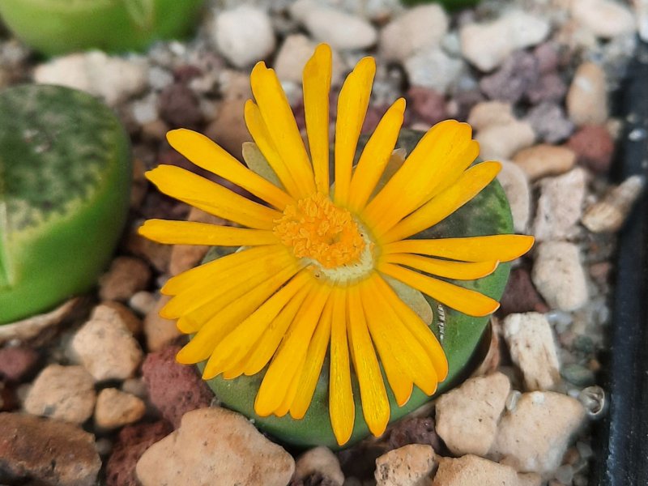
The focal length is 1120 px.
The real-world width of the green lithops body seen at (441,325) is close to 26 mm.
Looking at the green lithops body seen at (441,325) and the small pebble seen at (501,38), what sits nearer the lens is the green lithops body.
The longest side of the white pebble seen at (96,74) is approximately 12 mm.
